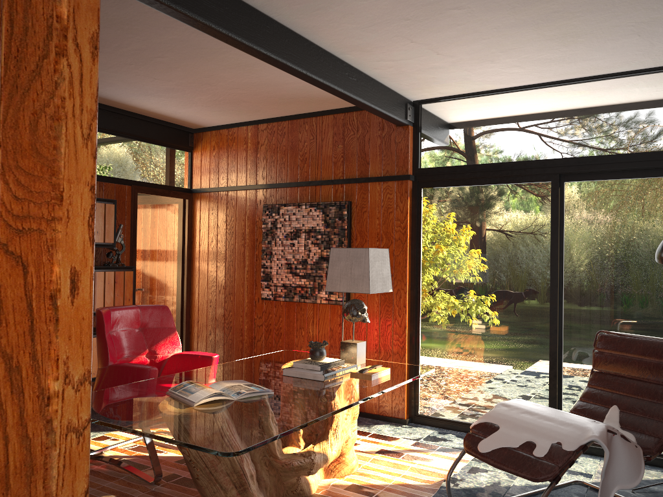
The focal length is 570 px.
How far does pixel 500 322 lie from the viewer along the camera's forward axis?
4.23 meters

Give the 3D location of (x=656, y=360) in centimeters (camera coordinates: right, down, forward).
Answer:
(179, 62, 317)

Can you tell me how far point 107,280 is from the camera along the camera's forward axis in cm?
458

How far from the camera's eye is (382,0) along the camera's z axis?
9.28ft

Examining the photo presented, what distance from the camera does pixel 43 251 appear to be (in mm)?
832

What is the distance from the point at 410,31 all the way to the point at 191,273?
3.48m

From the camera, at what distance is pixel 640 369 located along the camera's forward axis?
3.23m

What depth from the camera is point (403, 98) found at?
4.48 meters

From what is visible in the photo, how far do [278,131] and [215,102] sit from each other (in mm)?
685

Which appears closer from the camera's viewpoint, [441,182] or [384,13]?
[384,13]

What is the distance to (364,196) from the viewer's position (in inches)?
187

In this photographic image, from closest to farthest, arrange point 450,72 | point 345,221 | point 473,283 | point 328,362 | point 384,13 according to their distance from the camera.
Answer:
point 384,13
point 328,362
point 450,72
point 473,283
point 345,221

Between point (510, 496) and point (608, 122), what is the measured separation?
2496 millimetres

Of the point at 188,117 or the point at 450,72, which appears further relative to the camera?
the point at 188,117

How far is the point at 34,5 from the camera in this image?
2.68ft

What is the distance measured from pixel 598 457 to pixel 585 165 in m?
1.97

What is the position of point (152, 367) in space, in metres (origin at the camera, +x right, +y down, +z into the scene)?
(-1.03, 0.69, 3.30)

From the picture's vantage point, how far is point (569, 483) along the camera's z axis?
3343mm

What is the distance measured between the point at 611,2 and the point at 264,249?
334 centimetres

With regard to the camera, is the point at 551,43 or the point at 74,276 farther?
the point at 551,43

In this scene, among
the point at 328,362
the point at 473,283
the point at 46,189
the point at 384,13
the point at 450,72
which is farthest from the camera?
the point at 473,283

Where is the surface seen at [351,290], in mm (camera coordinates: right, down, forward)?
(120, 254, 3493)

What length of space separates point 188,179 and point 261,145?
3.10 feet
